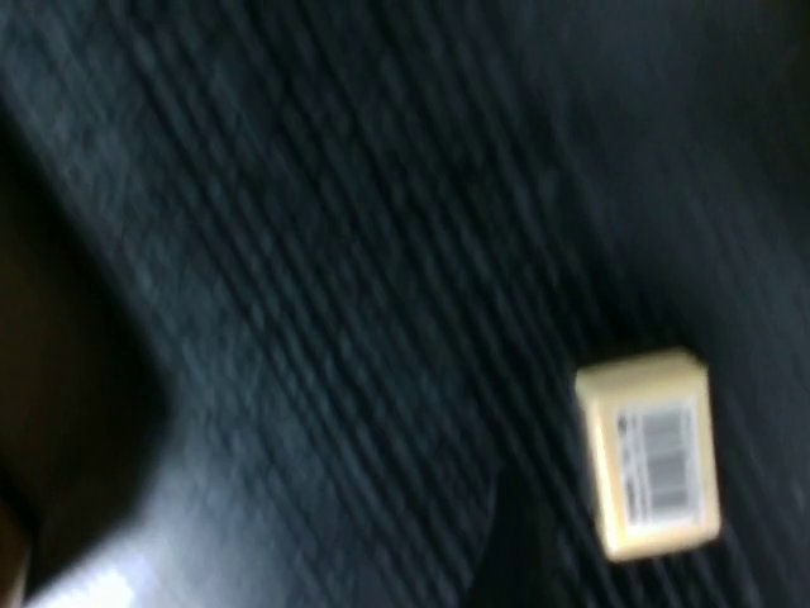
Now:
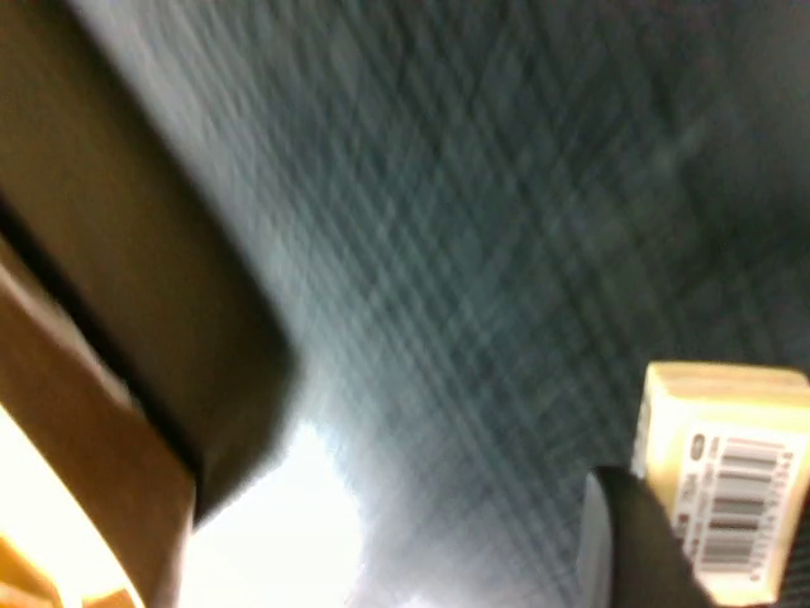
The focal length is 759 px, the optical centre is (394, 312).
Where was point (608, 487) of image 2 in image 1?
on the gripper
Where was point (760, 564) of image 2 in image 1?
moved
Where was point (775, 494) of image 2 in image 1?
moved
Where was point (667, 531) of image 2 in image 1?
on the gripper
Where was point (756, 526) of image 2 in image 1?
moved
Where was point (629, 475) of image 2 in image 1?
on the gripper
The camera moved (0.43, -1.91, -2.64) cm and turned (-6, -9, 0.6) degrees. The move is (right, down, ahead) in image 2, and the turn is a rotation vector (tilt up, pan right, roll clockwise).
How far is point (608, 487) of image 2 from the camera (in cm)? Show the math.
In image 1: it moves with the camera, so can't triangulate
Depth ≈ 10.5 cm
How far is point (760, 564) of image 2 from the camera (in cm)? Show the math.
In image 1: it moved, so can't triangulate
Depth ≈ 11.6 cm
